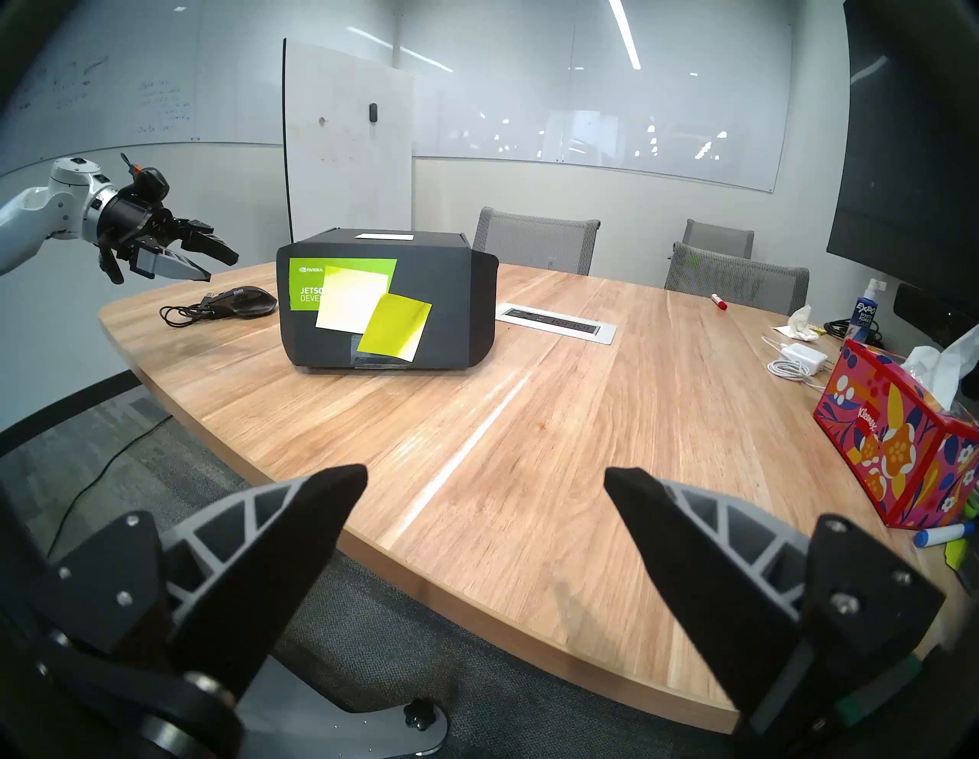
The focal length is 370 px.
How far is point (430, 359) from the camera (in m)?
0.472
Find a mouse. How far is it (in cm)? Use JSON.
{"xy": [246, 301], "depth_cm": 63.3}
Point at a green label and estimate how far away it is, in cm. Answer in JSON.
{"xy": [307, 275], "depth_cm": 43.7}
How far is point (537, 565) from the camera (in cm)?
24.6
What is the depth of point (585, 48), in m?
2.277
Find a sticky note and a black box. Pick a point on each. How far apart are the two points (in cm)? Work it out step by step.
Sticky note: at (395, 328), depth ≈ 45.4 cm
Black box: at (440, 272), depth ≈ 45.3 cm
Difference in the image plane ≈ 8.7 cm
Depth difference = 45.4 − 45.3 = 0.1 cm
Distance = √(difference in the image plane² + depth difference²) = √(8.7² + 0.1²) = 8.7 cm
